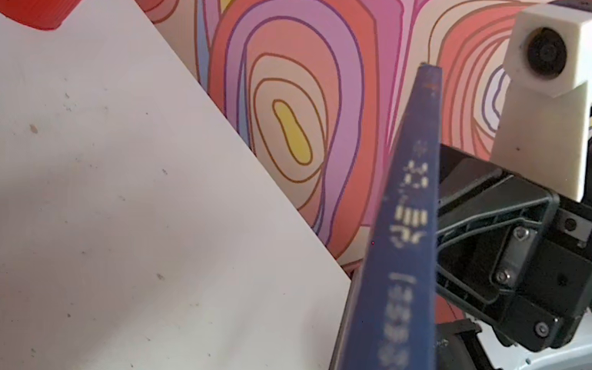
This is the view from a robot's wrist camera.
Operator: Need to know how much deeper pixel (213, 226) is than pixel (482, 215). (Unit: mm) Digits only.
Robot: 303
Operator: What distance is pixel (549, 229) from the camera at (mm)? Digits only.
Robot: 246
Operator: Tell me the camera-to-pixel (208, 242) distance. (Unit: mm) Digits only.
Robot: 495
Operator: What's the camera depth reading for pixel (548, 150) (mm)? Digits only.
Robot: 251
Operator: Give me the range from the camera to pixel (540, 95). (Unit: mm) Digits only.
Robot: 244
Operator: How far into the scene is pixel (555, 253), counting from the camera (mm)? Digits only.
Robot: 242
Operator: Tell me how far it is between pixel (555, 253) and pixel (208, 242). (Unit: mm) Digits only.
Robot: 328
